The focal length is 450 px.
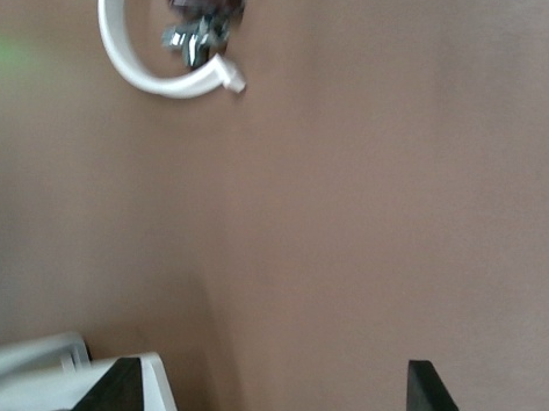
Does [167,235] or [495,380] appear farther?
[167,235]

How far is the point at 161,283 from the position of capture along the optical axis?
448 millimetres

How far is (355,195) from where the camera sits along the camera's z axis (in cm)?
35.3

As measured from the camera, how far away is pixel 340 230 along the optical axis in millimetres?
360

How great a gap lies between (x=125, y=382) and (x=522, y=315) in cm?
27.7

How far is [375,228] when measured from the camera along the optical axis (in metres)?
0.347

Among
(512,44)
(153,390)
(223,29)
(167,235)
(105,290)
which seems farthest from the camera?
(105,290)

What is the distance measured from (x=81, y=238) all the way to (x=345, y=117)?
1.029 feet

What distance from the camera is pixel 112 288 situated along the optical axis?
479 millimetres

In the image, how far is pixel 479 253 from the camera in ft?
1.030

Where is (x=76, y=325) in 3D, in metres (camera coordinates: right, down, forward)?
(-0.219, 0.133, 0.508)

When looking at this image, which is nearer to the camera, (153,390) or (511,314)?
(511,314)

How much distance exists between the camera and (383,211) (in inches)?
13.52

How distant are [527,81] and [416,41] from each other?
8.2cm

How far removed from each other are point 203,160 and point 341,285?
0.546 ft

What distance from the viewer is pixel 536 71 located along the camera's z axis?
0.290m

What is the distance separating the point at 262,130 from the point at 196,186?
0.084 m

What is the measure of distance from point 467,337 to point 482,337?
0.035ft

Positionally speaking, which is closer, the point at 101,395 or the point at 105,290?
the point at 101,395

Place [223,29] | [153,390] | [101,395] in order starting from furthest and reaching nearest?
[223,29], [153,390], [101,395]

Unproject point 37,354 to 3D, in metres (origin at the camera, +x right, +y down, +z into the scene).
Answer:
(-0.229, 0.145, 0.445)

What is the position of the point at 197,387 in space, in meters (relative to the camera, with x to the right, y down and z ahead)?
(-0.074, 0.177, 0.439)

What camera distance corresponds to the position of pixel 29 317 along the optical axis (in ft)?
1.775
